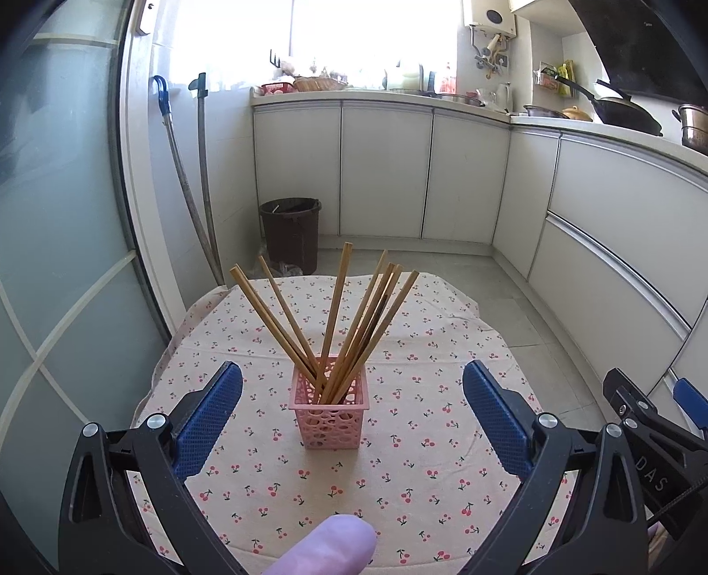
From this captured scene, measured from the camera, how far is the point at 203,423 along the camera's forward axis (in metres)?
0.073

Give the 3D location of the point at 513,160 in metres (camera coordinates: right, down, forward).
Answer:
(0.753, -0.606, 1.023)

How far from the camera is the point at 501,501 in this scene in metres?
0.215

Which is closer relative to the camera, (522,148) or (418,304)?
(418,304)

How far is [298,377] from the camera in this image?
0.903 feet

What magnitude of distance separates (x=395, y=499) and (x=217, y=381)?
0.269m

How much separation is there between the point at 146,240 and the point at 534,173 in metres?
1.283

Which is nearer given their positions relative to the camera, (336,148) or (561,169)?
(561,169)

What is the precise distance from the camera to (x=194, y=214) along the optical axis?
54.4cm

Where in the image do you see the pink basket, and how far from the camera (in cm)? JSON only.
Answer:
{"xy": [330, 418], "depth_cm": 25.2}

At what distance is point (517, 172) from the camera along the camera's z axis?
100.4 cm

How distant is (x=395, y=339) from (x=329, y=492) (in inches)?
10.89

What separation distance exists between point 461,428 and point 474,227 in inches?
46.93

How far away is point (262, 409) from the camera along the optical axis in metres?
0.337

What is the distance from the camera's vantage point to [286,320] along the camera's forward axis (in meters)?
0.493

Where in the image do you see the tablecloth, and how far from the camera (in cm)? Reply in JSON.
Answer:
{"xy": [425, 465], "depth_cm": 27.4}

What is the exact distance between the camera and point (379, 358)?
430 millimetres

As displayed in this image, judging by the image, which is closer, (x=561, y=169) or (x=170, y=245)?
(x=170, y=245)

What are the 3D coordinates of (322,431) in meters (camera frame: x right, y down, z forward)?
(-0.035, 0.155, 0.267)
